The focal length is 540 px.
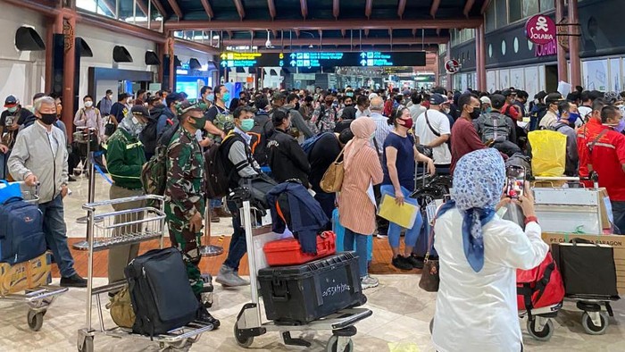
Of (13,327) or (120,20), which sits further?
(120,20)

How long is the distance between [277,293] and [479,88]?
17.0 meters

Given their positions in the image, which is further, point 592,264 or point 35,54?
point 35,54

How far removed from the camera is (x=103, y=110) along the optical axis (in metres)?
12.7

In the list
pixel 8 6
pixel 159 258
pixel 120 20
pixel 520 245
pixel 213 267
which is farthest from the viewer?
pixel 120 20

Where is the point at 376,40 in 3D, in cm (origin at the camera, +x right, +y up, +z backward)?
(293, 621, -2497)

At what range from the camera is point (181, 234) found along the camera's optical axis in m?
3.65

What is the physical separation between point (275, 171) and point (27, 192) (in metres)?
1.92

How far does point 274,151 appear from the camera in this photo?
4555 millimetres

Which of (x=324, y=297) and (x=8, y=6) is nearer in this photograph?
(x=324, y=297)

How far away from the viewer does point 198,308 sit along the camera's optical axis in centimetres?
317

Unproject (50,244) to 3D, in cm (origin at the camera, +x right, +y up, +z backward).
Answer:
(-217, -57, -451)

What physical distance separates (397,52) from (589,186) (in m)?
16.5

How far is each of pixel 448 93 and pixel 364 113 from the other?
5.89m

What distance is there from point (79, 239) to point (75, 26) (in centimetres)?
846

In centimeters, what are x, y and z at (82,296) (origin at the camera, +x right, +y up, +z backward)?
(-184, -96, -434)

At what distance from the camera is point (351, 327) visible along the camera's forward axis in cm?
315

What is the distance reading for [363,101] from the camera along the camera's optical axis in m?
7.45

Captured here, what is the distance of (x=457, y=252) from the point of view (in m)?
2.12

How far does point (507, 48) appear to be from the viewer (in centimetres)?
1638

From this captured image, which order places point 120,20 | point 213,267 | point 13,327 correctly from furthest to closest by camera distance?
1. point 120,20
2. point 213,267
3. point 13,327

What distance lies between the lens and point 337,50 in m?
27.6

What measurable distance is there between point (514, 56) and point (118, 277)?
1436 cm
